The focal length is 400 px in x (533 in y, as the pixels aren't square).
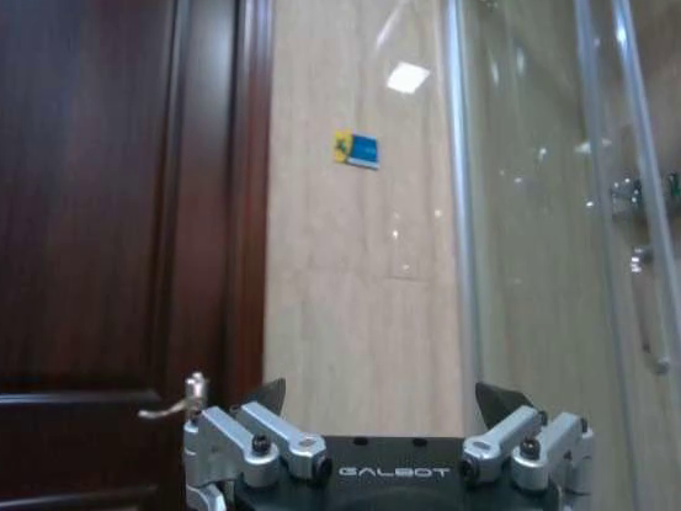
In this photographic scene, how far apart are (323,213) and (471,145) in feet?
1.457

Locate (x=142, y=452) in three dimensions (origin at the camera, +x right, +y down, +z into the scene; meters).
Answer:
(-0.386, 0.288, 0.797)

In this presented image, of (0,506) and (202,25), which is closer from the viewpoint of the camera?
(0,506)

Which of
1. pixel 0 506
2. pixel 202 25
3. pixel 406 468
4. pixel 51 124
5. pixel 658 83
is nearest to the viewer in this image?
pixel 406 468

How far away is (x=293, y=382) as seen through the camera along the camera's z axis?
0.829 metres

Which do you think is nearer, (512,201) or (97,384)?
(97,384)

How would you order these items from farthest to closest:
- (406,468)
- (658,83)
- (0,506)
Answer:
(658,83)
(0,506)
(406,468)

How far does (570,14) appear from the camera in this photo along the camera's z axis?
79.0cm

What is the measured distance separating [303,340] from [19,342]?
52.1cm

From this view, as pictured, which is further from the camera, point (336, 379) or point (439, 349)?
point (439, 349)

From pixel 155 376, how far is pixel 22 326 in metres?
0.238

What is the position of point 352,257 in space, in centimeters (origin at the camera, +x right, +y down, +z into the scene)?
(3.0, 0.3, 92.4)

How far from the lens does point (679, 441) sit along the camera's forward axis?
0.575m

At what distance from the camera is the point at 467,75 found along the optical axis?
110.5 centimetres

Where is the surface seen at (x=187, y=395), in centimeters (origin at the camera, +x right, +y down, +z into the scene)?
(-31.4, 21.7, 84.1)

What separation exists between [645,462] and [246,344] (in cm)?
70.1

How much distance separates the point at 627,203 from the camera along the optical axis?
666mm

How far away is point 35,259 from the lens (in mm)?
798

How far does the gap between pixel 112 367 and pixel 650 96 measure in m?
1.771

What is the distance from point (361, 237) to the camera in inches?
37.06

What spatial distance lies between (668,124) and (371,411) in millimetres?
1293

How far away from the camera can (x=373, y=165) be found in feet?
3.242

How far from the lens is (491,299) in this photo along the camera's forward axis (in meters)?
0.955
